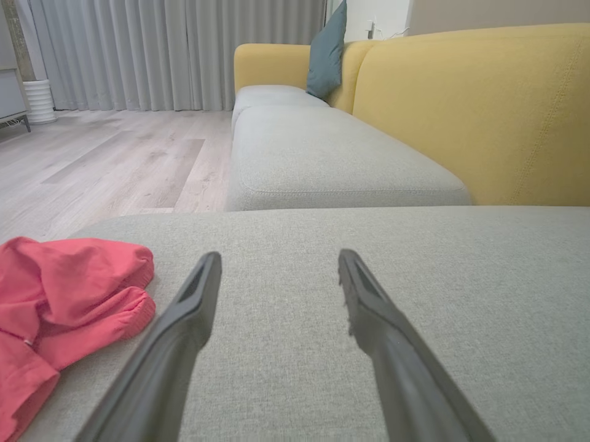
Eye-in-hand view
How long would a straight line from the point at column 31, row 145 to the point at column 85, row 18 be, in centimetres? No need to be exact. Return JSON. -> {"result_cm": 183}
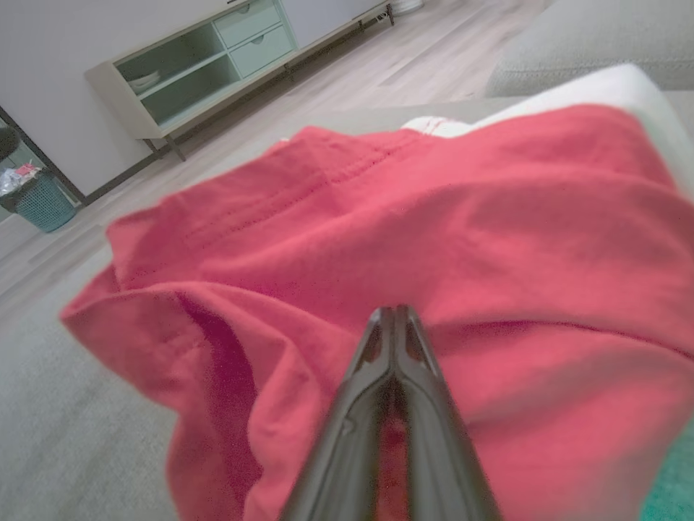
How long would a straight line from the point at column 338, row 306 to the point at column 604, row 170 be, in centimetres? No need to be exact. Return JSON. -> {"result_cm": 8}
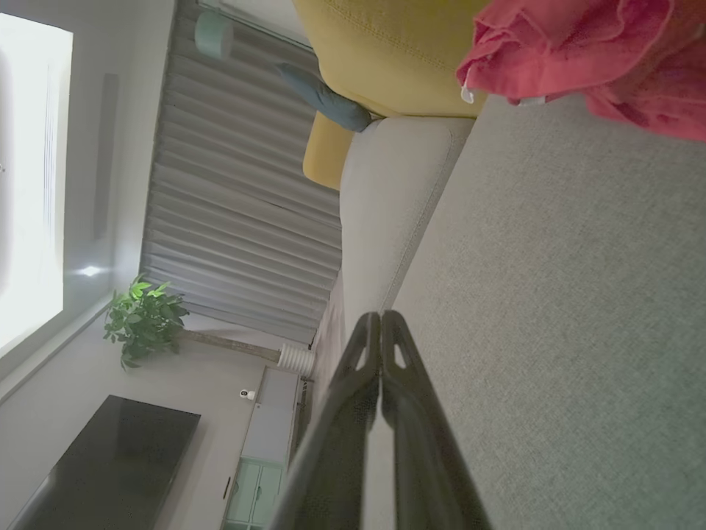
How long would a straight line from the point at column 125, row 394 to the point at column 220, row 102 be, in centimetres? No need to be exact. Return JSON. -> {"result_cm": 273}
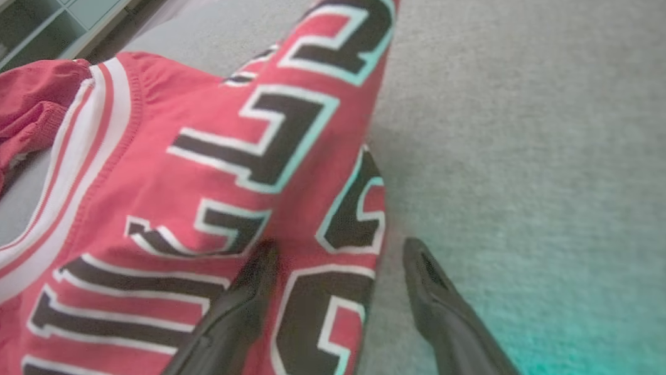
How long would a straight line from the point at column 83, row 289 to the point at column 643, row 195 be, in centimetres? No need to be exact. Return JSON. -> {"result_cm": 15}
